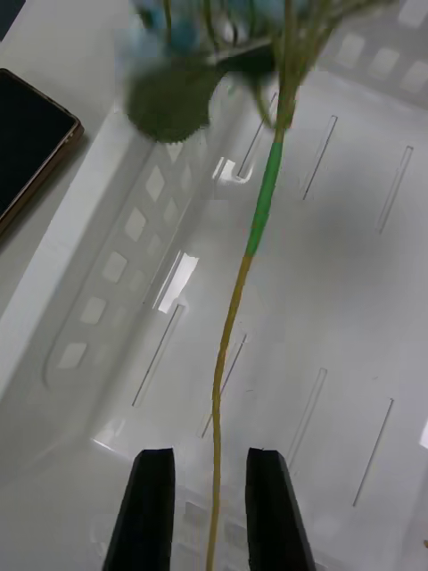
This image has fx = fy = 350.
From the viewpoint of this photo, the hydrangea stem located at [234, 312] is 24.3 cm away.
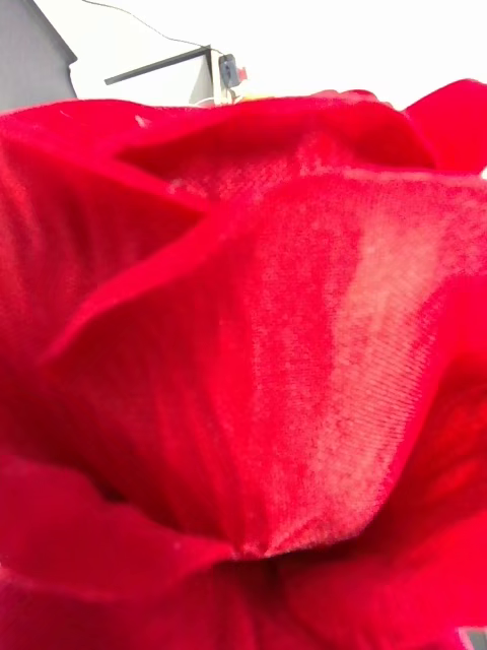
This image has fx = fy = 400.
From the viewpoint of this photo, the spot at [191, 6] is 177.8 cm away.
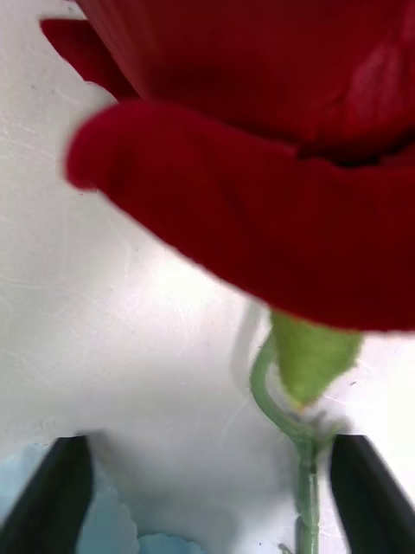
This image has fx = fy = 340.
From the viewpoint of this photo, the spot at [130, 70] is 6.8 cm away.
